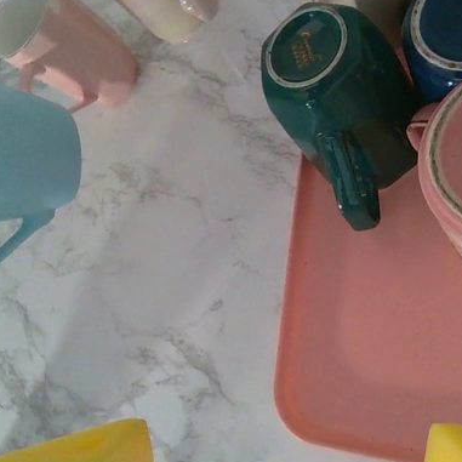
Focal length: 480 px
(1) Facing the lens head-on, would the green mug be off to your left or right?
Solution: Left.
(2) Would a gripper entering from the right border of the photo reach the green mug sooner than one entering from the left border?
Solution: Yes.
